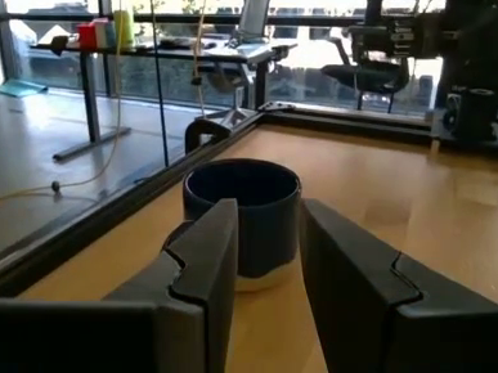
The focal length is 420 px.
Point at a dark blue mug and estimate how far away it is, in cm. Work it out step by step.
Pixel: (252, 180)
Endpoints: (241, 160), (241, 290)
Size in pixels = 290 - 160 = 130 px
Real size: about 12.9 cm
Distance = focal length * real size / size in pixels = 420 * 12.9 / 130 = 41.7 cm
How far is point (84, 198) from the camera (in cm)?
230.8
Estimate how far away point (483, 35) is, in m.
0.514
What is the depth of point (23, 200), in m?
2.289
